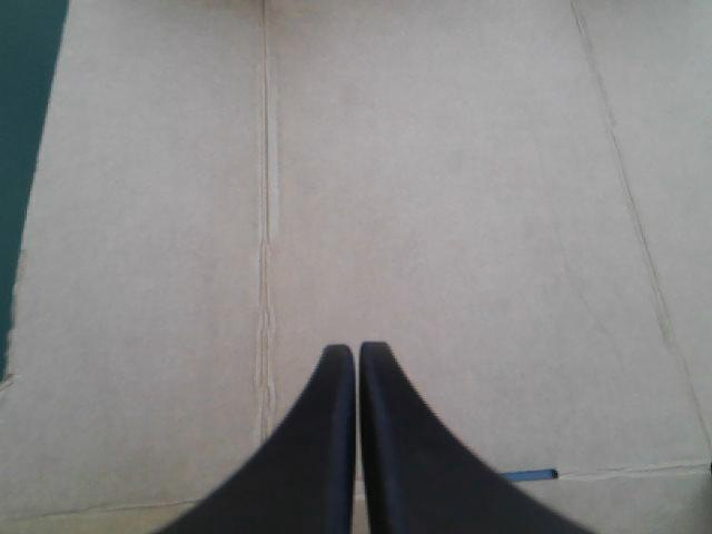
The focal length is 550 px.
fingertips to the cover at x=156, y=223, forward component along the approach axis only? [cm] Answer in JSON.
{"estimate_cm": 15.8}
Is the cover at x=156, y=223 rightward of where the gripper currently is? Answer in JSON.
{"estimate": false}
